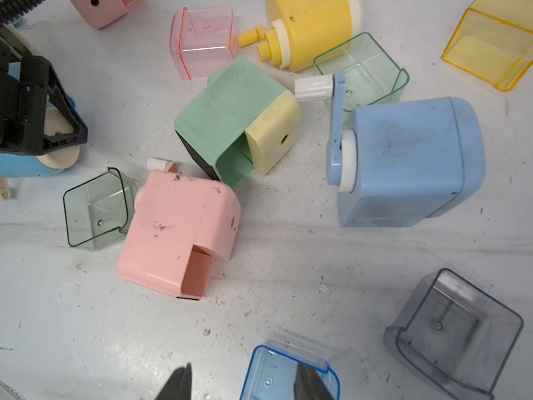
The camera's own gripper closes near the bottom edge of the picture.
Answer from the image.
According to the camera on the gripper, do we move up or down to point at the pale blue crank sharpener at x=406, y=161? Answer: Up
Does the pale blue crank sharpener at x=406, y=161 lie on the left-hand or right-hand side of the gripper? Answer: Right
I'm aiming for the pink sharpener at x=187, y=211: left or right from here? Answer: Left
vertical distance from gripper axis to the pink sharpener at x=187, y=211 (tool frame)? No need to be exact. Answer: Up by 13mm
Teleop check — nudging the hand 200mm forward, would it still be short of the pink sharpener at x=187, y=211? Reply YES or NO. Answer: NO
